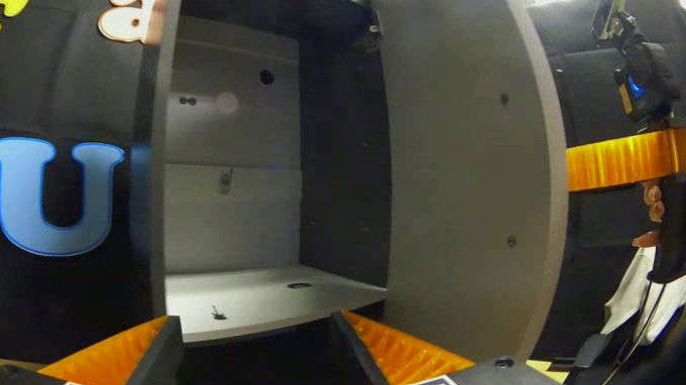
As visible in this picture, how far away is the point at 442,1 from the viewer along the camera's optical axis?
0.392 meters

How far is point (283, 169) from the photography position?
68.1cm

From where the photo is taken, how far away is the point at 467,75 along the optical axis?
1.277ft

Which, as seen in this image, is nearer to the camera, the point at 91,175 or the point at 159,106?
the point at 159,106

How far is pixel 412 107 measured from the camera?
46.7 centimetres

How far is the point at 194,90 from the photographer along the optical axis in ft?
1.823

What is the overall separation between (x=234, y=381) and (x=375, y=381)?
1.687 feet

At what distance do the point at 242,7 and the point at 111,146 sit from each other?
1.507 feet

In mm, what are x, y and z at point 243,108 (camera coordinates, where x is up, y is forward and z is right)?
(200, 625, -202)

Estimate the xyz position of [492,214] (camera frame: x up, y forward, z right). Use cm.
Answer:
(-3.4, 37.8, 19.2)

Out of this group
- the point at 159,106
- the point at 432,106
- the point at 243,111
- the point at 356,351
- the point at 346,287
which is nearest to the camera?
the point at 356,351

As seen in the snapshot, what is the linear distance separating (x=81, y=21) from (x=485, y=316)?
1.076 m

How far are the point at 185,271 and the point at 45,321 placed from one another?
1.320ft

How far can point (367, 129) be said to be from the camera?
0.555 metres

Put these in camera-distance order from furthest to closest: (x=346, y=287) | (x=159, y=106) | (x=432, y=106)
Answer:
(x=346, y=287)
(x=432, y=106)
(x=159, y=106)

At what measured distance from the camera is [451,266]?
421 millimetres

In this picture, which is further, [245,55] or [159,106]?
[245,55]

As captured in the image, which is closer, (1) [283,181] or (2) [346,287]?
(2) [346,287]

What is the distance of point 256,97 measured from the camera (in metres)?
0.644

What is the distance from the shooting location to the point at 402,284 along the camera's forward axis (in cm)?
48.3

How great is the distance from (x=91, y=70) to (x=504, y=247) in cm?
90.1

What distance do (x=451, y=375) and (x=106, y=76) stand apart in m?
0.850

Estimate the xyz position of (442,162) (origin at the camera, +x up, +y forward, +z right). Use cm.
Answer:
(4.3, 43.4, 14.0)
